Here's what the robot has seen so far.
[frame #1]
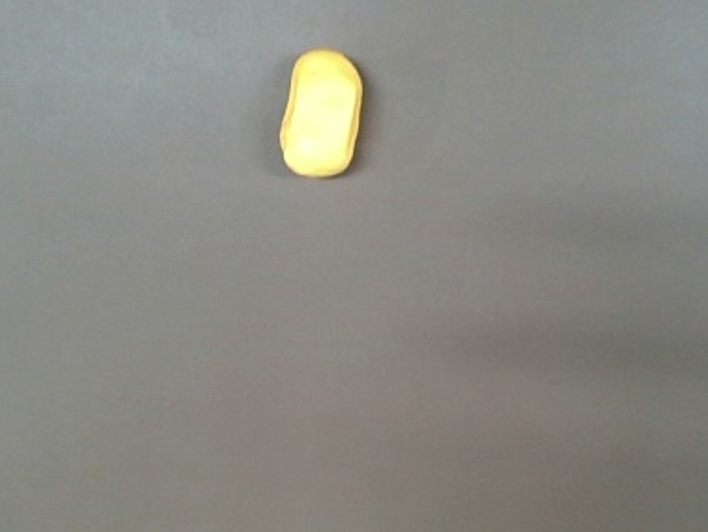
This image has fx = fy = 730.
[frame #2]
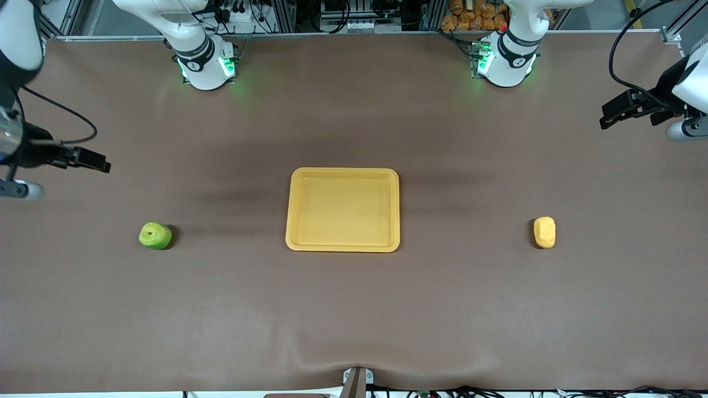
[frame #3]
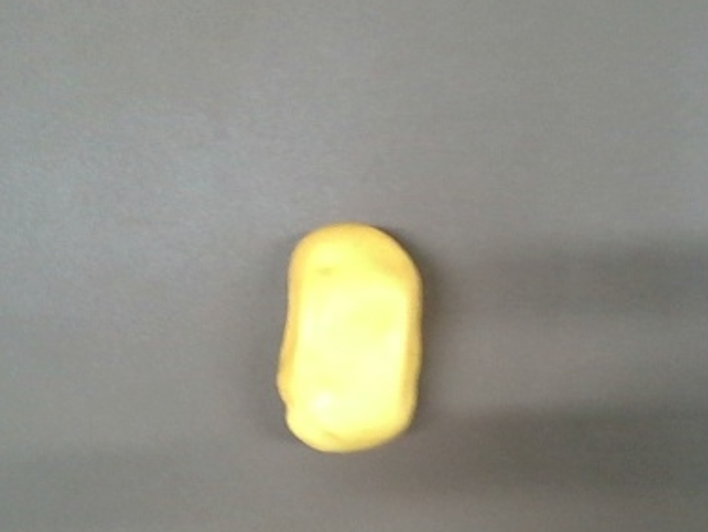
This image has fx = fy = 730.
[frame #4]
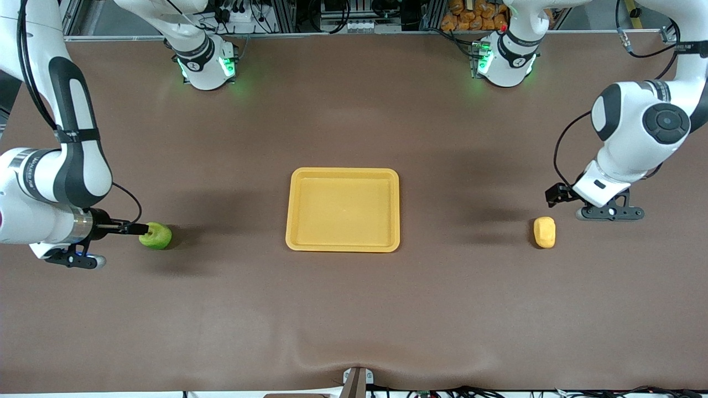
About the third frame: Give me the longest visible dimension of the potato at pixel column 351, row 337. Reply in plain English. Looks like 90 mm.
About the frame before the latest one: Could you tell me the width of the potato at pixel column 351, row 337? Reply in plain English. The potato at pixel column 351, row 337: about 53 mm.
